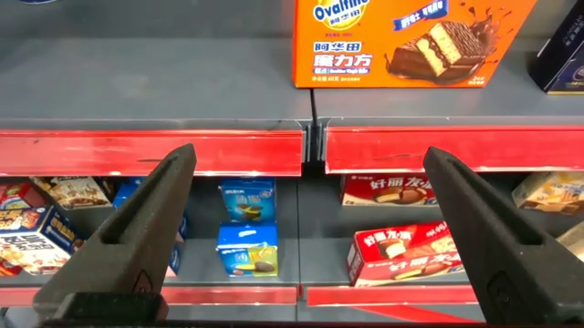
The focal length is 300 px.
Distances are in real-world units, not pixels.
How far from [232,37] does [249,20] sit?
44 millimetres

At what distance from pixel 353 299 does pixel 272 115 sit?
0.469 metres

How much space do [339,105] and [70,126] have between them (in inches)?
8.80

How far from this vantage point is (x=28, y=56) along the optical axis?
31.2 cm

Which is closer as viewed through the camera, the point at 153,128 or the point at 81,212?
the point at 153,128

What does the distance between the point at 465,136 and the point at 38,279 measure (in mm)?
721

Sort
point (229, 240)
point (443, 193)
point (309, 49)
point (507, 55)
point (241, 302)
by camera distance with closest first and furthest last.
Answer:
point (443, 193), point (309, 49), point (507, 55), point (229, 240), point (241, 302)

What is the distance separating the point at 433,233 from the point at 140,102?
48.2 centimetres

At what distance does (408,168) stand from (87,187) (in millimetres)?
609

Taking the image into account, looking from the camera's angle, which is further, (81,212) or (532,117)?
(81,212)

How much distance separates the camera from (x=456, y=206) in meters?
0.100

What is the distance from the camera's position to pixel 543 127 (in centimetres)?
23.6

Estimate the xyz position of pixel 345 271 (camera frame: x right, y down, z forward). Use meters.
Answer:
(0.106, 0.209, 0.577)

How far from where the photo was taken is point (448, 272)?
1.831 ft

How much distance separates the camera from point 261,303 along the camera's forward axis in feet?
1.907

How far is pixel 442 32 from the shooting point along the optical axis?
228mm

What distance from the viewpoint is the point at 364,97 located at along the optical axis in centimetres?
26.0

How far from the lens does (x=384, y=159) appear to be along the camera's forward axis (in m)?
0.248

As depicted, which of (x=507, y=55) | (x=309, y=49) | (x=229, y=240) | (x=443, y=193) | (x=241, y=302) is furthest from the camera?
(x=241, y=302)

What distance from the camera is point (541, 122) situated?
0.802 ft

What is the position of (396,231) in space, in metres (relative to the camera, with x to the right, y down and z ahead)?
(0.181, 0.117, 0.508)

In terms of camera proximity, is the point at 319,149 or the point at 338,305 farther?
the point at 338,305

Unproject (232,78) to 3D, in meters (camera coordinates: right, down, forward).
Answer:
(-0.055, -0.080, 0.282)
